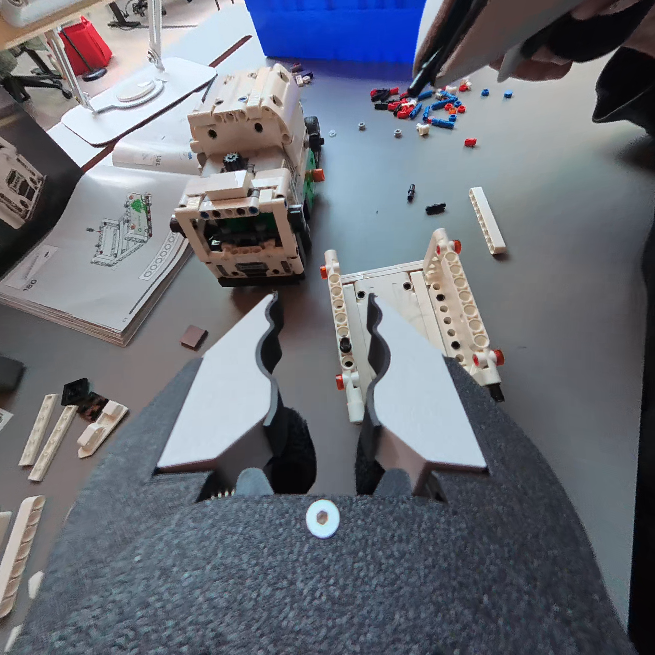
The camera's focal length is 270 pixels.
> Give the depth of the open instruction booklet at (96, 248) relative to the camera.
a: 274 mm
b: 167 mm
c: 450 mm
d: 740 mm
a
> In terms of distance from the camera, by what margin does the blue bin at (336, 32) exceed the point at (12, 514)?
a: 196 mm
b: 293 mm
a
> How much distance separates the camera from the white toy truck at (248, 198)?
a: 111 mm
b: 166 mm
b
> Ranking the point at (353, 158) and the point at (498, 168) by distance from the camera, which comes out farther?
a: the point at (498, 168)
b: the point at (353, 158)
b
> Nearer to camera: the point at (8, 13), or the point at (447, 337)?
a: the point at (447, 337)
b: the point at (8, 13)
a
> Depth estimate for the point at (558, 118), please.
a: 268 mm
b: 126 mm
a
